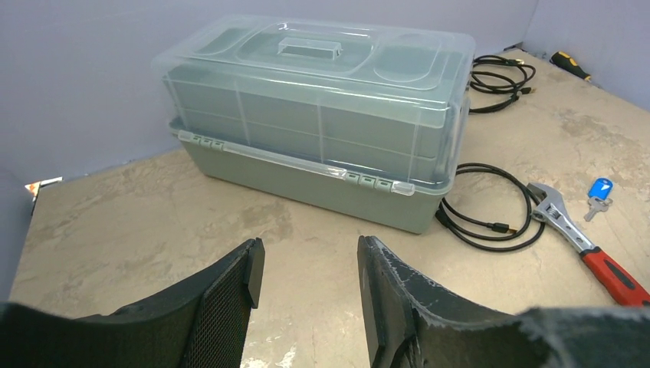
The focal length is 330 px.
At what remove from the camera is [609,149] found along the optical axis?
56.6 cm

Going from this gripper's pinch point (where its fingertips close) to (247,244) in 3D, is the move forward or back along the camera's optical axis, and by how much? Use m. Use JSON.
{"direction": "back", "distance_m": 0.021}

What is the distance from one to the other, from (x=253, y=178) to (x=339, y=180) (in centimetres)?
16.4

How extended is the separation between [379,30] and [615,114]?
0.524 meters

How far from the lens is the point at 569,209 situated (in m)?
0.485

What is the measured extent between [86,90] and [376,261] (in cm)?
64.2

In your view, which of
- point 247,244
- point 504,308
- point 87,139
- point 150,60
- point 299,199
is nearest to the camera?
point 247,244

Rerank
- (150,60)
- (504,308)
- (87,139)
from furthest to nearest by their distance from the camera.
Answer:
(87,139) → (150,60) → (504,308)

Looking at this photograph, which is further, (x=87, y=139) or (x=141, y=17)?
(x=87, y=139)

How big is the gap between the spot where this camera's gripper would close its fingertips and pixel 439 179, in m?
0.273

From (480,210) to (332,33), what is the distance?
335mm

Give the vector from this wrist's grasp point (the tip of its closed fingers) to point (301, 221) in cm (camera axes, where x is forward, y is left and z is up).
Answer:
(35.5, 3.5, -3.1)

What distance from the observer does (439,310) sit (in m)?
0.072

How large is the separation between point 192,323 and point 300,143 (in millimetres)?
357

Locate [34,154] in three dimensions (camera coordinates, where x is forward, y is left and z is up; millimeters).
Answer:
(587, 530, 56)

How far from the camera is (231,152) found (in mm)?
460

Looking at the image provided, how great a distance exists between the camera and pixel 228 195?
551mm

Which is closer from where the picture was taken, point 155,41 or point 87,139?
point 155,41

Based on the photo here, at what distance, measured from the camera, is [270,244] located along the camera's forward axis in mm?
478

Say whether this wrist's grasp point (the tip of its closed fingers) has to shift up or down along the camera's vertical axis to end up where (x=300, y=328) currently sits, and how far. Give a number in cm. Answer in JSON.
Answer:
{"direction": "down", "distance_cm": 14.6}

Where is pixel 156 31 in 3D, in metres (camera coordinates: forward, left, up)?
(0.541, 0.285, 0.255)

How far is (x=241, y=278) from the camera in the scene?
0.363 feet

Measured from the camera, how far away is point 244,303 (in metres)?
0.115

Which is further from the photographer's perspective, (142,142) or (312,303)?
(142,142)

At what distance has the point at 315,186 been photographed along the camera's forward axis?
1.511 ft

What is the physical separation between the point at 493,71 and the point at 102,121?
82.5 cm

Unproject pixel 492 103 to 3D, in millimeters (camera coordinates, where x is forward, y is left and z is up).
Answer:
(685, -340, 172)
